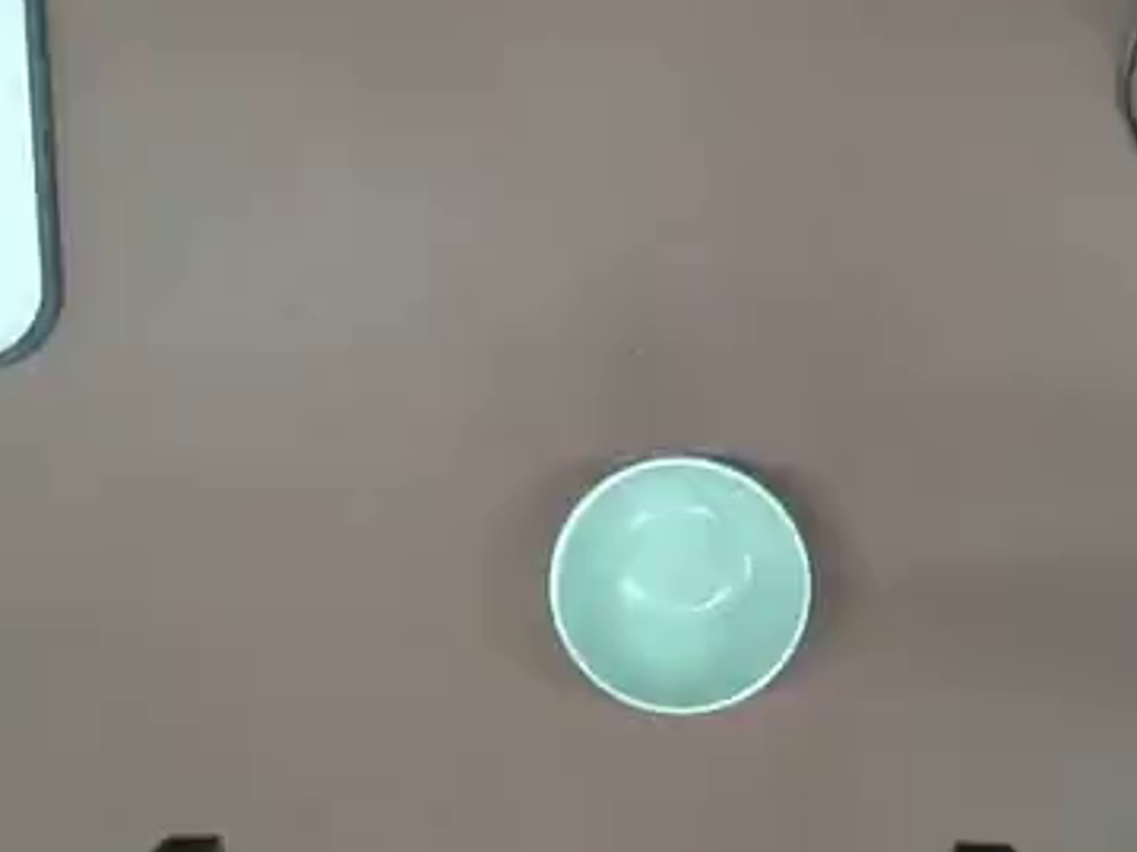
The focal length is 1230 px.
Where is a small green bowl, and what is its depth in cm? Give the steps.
Pixel: (679, 565)
Edge pixels: (549, 585), (809, 585)
Apparent size = 809 − 549 = 260 px
Real size ≈ 12.4 cm
Distance = focal length × real size / apparent size = 1230 × 12.4 / 260 = 58.7 cm
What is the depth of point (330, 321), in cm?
61.8
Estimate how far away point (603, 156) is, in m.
0.603
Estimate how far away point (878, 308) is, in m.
0.605
